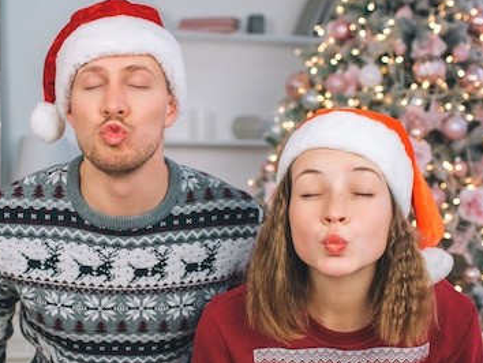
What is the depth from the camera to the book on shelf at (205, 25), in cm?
351.7
